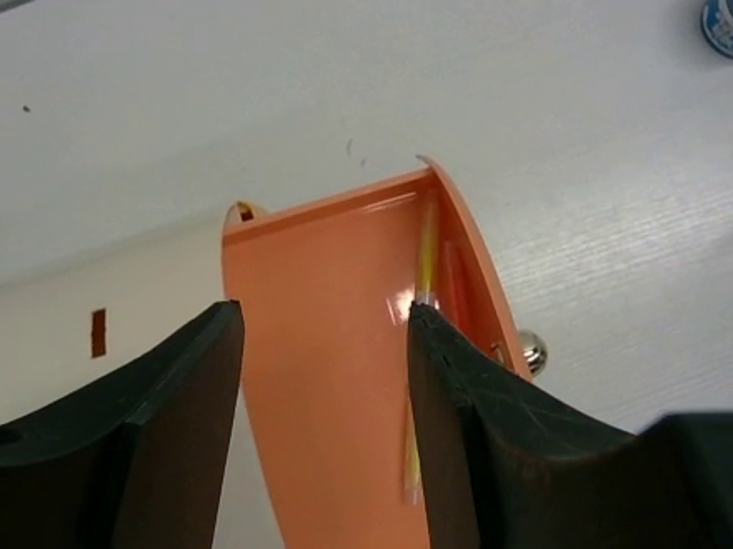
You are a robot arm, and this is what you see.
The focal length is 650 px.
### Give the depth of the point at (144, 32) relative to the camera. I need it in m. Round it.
0.53 meters

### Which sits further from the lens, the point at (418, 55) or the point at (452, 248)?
the point at (418, 55)

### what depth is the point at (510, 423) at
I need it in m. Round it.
0.08 meters

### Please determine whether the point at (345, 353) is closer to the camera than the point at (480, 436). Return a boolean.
false

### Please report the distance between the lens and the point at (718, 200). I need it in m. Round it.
0.50 meters

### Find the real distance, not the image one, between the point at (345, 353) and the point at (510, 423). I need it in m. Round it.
0.24 meters

